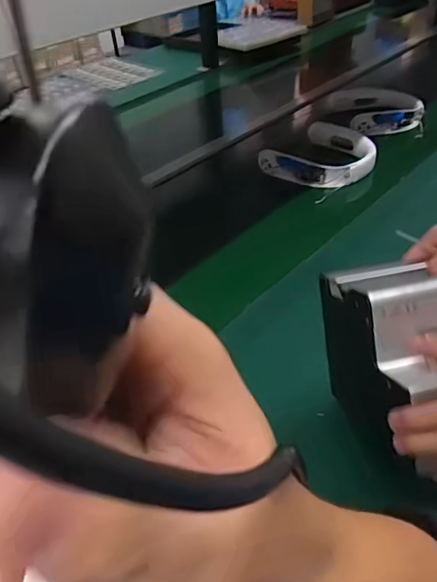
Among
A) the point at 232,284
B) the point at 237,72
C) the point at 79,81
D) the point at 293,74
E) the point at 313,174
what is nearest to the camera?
the point at 232,284

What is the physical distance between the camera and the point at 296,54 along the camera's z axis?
7.295ft

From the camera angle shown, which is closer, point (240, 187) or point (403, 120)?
point (403, 120)

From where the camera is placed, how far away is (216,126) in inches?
78.12

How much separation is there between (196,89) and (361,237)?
1.095 m

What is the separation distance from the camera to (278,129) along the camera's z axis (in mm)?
1276

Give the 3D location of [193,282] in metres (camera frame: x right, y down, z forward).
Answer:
(-0.045, -0.014, 0.880)

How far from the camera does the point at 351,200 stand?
3.690ft

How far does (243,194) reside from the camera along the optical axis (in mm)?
1731

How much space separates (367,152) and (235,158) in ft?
2.187

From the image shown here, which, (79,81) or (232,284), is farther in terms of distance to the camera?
(79,81)

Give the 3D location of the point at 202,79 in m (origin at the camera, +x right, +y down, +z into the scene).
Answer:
(-0.061, -0.779, 1.838)

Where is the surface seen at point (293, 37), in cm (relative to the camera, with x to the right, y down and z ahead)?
(30.2, -101.9, 200.7)

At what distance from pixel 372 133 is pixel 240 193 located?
0.570m

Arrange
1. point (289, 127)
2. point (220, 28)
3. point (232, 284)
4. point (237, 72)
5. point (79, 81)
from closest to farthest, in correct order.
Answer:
point (232, 284) → point (289, 127) → point (79, 81) → point (237, 72) → point (220, 28)

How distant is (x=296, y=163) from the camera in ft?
3.503

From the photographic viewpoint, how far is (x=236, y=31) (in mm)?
2055

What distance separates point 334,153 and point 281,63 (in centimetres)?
129.7

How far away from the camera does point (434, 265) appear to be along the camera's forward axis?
1.720 feet

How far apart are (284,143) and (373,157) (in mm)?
255

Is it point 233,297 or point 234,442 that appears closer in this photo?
point 234,442

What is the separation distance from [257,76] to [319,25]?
559mm

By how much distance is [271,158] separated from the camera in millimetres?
1097
